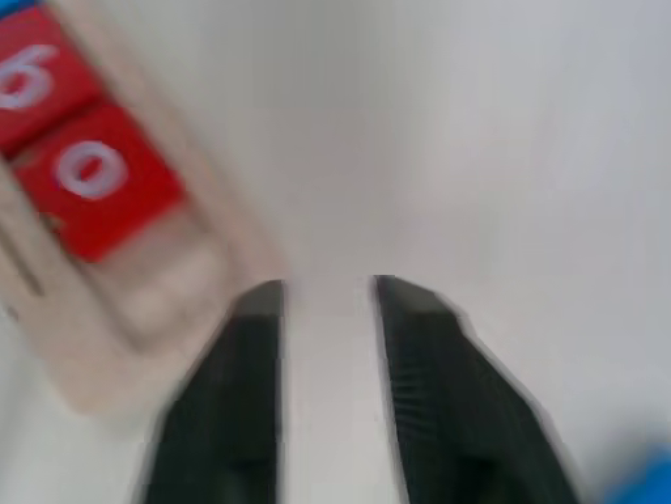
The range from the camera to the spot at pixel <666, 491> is 13.2cm.
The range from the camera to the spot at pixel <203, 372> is 7.0cm.
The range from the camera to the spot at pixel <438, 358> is 7.2cm.
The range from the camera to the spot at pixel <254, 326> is 7.6cm.
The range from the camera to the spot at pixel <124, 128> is 12.9cm.
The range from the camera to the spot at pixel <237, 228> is 13.4cm.
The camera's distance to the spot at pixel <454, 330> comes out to 7.7cm.
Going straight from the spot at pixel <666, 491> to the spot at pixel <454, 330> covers 9.8cm.
